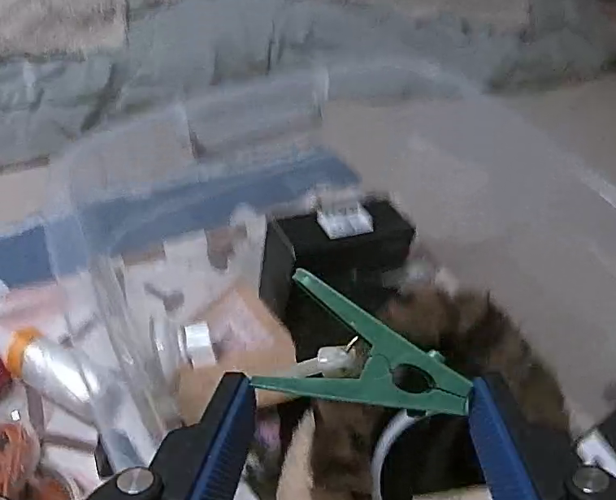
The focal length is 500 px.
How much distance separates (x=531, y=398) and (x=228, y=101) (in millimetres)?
236

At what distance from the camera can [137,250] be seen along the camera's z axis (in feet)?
1.43

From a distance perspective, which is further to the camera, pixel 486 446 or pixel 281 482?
pixel 281 482

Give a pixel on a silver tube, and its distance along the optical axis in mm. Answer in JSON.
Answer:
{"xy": [54, 367], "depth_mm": 321}

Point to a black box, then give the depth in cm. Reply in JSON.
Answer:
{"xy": [339, 237], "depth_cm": 33.7}

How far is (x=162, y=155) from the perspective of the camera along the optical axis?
0.906ft

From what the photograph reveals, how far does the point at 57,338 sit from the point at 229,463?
0.33m

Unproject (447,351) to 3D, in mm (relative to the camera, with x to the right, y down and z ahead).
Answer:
(71, 52, 248)

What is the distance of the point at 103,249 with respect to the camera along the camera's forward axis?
0.43 m

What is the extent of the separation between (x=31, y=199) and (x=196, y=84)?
0.26 meters

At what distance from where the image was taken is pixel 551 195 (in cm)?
26.5

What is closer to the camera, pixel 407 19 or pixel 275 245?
pixel 275 245

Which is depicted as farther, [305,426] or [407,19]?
[407,19]

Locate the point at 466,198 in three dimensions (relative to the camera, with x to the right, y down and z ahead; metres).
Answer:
(0.107, -0.035, 0.324)

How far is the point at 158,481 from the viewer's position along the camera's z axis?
0.251 ft

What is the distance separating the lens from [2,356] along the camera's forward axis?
1.086 feet

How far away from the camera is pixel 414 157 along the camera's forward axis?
1.157 ft

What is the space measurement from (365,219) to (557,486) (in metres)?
0.29

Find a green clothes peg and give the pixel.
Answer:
(371, 375)

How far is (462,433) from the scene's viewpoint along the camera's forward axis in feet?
0.78
